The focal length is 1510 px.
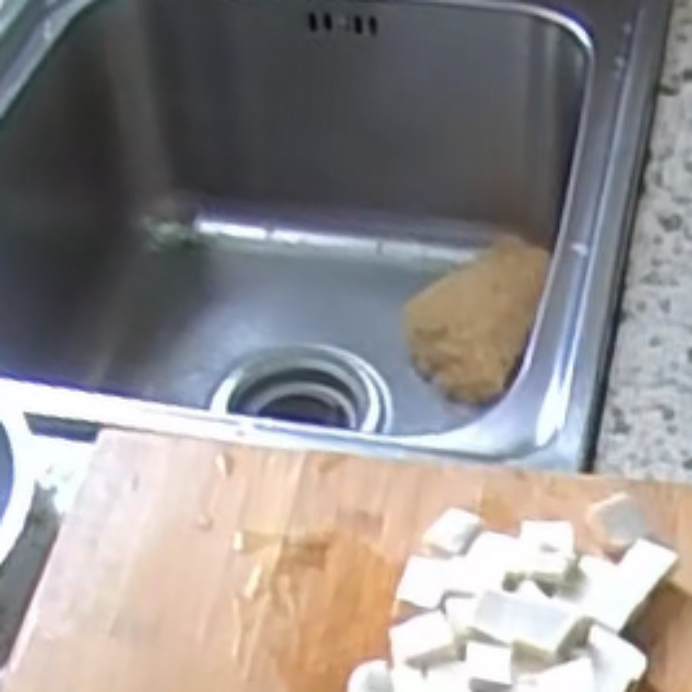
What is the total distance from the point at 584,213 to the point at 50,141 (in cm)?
40.0

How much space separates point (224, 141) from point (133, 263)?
0.110 meters

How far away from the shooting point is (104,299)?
1056 mm

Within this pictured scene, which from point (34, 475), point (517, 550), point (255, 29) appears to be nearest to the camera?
point (517, 550)

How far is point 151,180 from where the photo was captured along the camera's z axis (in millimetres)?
1036

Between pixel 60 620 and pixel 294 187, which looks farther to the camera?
pixel 294 187

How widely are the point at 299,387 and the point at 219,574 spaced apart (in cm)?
41.3

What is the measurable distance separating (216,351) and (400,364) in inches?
5.38

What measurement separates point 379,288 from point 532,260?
11.4cm

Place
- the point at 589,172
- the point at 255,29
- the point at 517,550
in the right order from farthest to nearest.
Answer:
1. the point at 255,29
2. the point at 589,172
3. the point at 517,550

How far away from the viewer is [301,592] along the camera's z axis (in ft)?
1.905

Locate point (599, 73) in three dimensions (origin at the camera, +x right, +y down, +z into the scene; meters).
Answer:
(0.145, -0.156, 0.861)

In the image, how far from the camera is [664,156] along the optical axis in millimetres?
789

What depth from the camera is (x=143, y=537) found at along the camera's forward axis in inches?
23.77

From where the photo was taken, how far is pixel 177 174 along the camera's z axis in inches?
40.87

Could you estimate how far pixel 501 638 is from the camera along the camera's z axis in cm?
53.9

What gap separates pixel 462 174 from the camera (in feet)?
3.293

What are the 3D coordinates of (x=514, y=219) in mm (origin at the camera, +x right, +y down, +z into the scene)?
(113, -85, 1013)

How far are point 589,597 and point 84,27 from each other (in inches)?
21.90

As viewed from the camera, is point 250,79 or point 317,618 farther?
point 250,79

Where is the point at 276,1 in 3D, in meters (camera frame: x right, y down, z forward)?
(-0.044, -0.219, 0.953)

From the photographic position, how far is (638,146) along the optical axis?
792 mm

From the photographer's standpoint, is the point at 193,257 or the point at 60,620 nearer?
the point at 60,620
